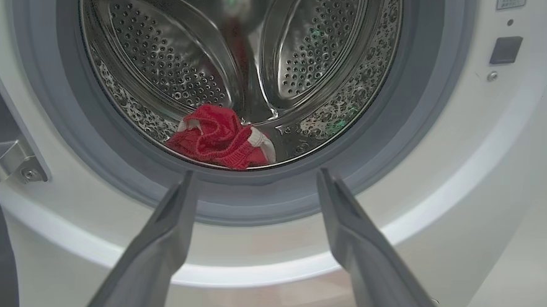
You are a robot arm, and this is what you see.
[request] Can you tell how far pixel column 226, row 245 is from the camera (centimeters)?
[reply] 29.2
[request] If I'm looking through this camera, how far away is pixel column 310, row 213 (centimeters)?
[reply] 28.4
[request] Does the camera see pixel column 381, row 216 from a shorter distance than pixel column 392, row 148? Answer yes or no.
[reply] No.
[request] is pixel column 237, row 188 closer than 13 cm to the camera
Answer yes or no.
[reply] No.
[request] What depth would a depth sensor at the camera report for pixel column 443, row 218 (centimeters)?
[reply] 28.8
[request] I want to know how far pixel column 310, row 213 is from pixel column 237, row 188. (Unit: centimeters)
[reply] 7.1
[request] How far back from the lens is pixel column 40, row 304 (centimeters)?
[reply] 29.3
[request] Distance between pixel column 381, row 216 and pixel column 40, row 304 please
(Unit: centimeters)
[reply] 35.5
